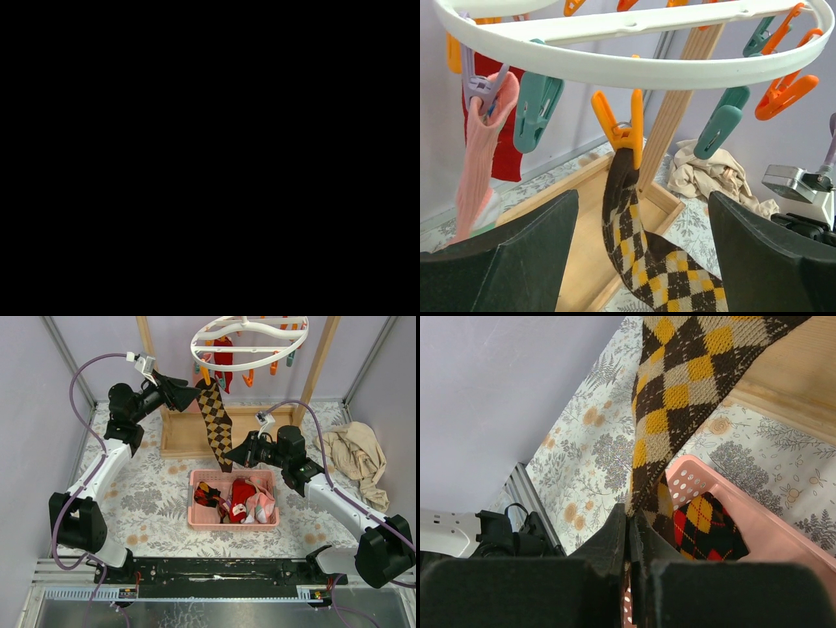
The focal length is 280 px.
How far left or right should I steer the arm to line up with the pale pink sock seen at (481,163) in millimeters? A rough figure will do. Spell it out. left one hundred thirty-nine millimetres
